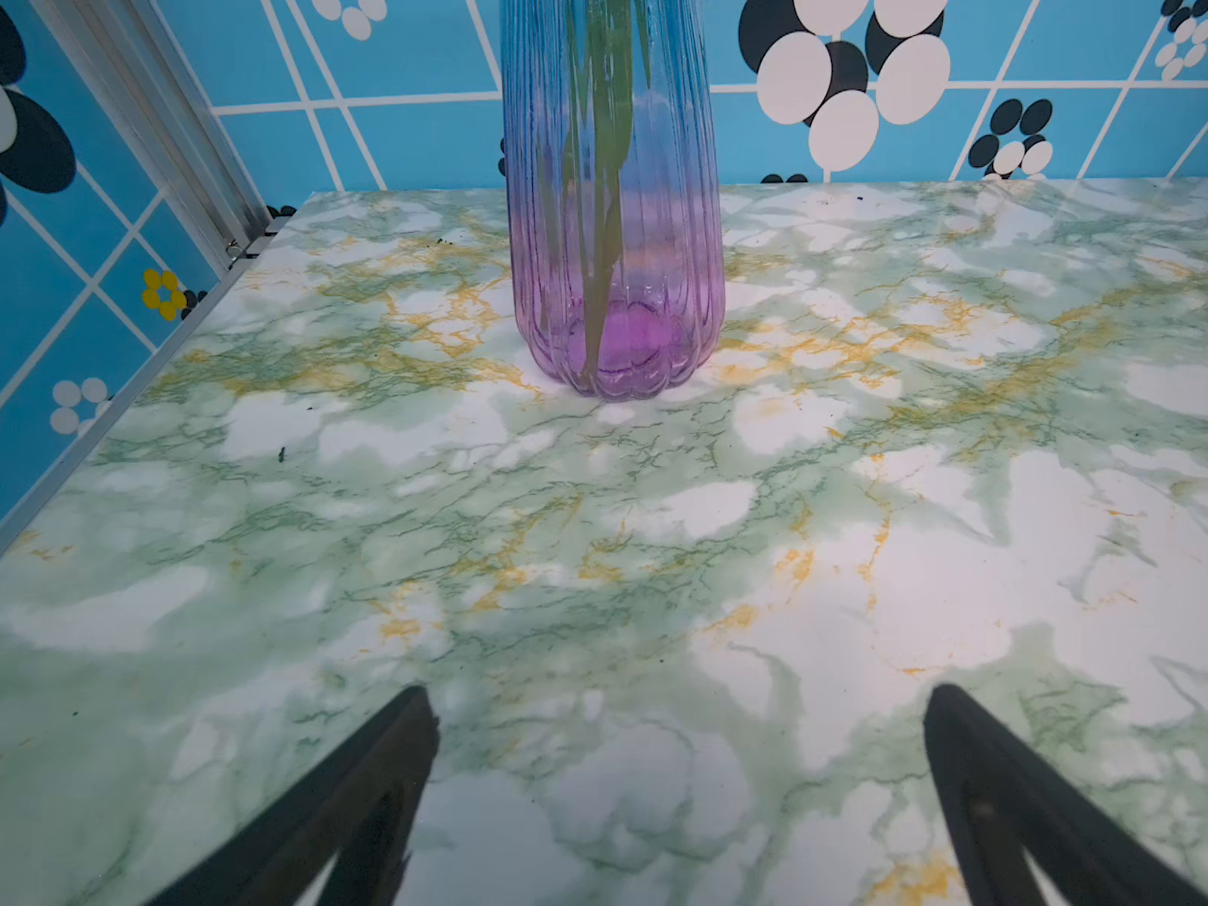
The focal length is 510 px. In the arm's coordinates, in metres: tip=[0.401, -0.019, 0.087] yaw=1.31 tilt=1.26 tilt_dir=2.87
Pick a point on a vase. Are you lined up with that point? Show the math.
Vase: at (608, 105)
Going straight down, the gripper lands at: (664, 805)
Error right in the picture ≈ -0.024 m
Error up in the picture ≈ 0.180 m
Picture right, in the arm's axes = (cos(yaw), sin(yaw)) = (cos(1.31), sin(1.31)) = (0.258, 0.966)
Picture up, in the arm's axes = (-sin(yaw), cos(yaw)) = (-0.966, 0.258)
Move = error right · picture right + error up · picture up = -0.024 · (0.258, 0.966) + 0.180 · (-0.966, 0.258) = (-0.180, 0.023) m
New position = tip + move = (0.401, -0.019) + (-0.180, 0.023) = (0.221, 0.004) m
Distance to move = √((-0.180)² + 0.023²) = 0.181 m
Lined up (within 0.02 m)? 0.181 ≥ 0.02, so no
